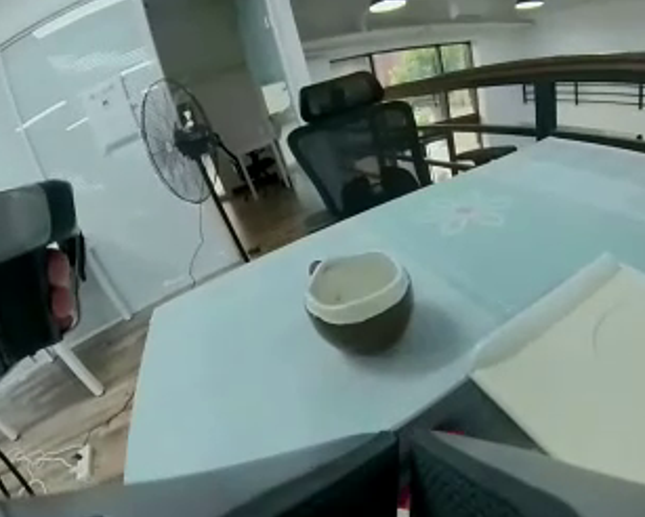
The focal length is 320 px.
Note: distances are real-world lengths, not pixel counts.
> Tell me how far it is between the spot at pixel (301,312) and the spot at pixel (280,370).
0.3 ft
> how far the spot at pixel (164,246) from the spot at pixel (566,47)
23.6 ft
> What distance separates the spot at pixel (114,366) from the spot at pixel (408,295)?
7.9 ft
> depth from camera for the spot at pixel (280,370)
1.0 ft
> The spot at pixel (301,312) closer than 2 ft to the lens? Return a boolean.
True
